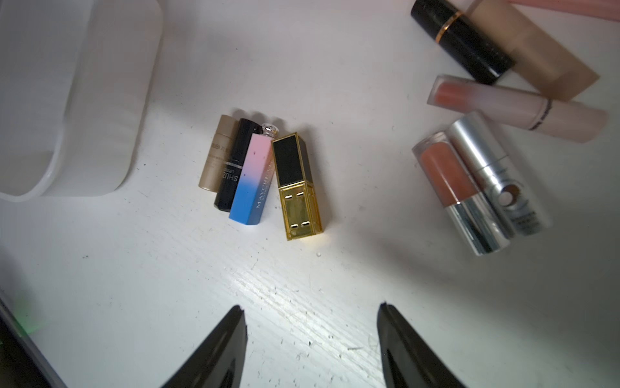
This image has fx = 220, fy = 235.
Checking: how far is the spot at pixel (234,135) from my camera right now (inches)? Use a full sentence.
From the lens, the spot at pixel (234,135) is about 7.5 inches away.

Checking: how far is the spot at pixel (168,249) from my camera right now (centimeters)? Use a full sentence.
Measured from the camera, the spot at pixel (168,249) is 21.7 centimeters away.

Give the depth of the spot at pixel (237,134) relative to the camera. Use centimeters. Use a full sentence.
The distance from the camera to the spot at pixel (237,134) is 18.8 centimeters.

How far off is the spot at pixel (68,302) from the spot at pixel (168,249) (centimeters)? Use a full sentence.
Between the spot at pixel (168,249) and the spot at pixel (68,302), the distance is 15.3 centimeters.

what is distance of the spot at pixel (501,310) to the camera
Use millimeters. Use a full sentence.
Measured from the camera, the spot at pixel (501,310) is 140 millimeters away.

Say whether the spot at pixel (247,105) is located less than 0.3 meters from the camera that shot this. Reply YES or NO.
YES

